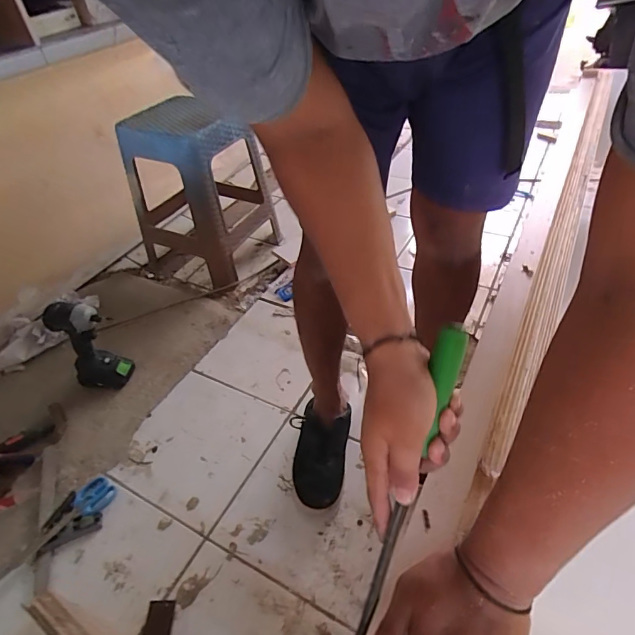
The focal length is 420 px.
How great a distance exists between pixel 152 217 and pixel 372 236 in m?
1.21

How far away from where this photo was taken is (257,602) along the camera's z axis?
0.69 metres

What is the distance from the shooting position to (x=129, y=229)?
1.56m

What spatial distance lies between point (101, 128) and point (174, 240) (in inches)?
21.00

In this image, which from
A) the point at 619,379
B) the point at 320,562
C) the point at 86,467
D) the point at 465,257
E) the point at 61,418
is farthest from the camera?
the point at 61,418

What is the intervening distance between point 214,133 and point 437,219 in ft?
2.48

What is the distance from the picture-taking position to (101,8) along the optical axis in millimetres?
1614

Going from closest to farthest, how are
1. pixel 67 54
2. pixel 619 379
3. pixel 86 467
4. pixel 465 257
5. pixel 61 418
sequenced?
pixel 619 379
pixel 465 257
pixel 86 467
pixel 61 418
pixel 67 54

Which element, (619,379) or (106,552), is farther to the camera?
(106,552)

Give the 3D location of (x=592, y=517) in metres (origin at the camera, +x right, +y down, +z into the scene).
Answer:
(0.156, 0.113, 0.238)

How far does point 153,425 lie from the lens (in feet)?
3.17

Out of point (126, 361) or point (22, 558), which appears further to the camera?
point (126, 361)

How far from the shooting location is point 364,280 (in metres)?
0.35

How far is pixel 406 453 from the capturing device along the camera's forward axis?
1.016 feet

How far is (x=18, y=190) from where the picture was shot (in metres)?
1.27

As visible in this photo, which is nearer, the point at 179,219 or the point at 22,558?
the point at 22,558

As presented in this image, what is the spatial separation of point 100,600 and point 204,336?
62.7 cm

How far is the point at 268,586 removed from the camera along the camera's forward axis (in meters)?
0.70

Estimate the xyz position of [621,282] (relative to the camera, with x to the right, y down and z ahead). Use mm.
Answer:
(132, -15, 183)

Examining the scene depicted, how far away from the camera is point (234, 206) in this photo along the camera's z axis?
1747 millimetres

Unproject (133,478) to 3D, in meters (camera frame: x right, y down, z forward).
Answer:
(-0.380, 0.333, 0.870)

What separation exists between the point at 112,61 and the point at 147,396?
1.35m

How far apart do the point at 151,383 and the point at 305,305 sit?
53.5 centimetres
